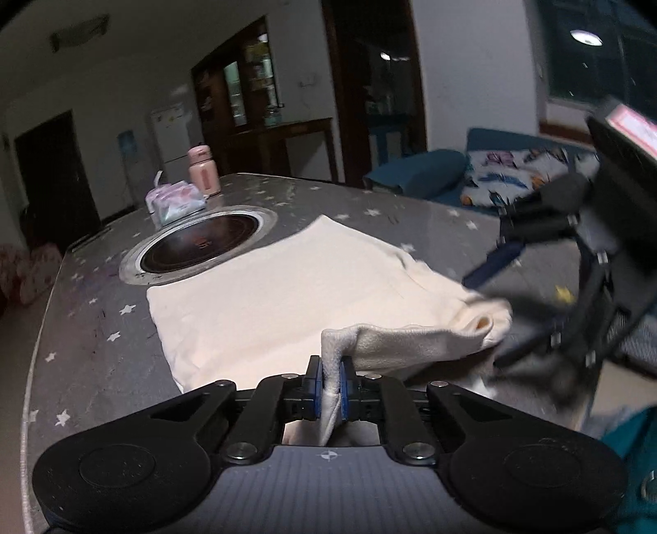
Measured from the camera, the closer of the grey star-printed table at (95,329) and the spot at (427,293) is the spot at (427,293).
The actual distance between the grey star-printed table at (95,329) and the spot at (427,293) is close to sixteen inches.
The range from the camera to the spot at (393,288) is eleven inches.
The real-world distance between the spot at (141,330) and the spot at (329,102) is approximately one hundred three inches.
